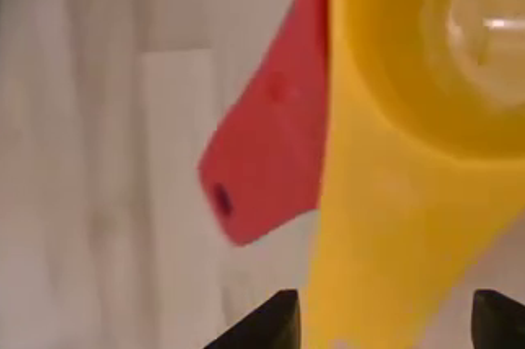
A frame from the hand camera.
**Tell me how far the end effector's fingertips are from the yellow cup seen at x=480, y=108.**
45 millimetres

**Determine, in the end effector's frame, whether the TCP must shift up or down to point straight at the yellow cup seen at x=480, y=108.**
up

